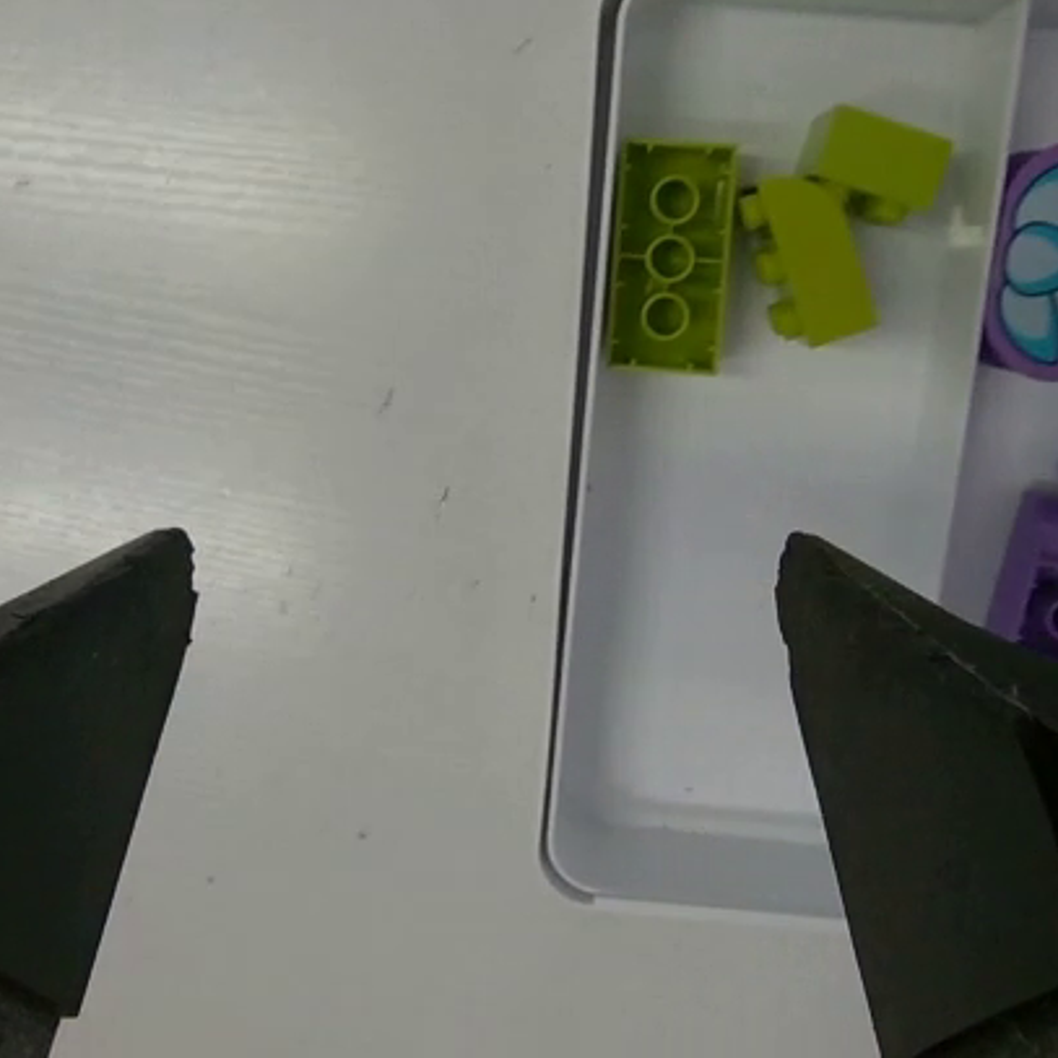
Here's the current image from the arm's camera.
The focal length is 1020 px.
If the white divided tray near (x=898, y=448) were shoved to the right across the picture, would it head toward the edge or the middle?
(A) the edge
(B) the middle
A

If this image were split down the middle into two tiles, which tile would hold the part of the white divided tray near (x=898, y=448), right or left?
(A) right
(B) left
A

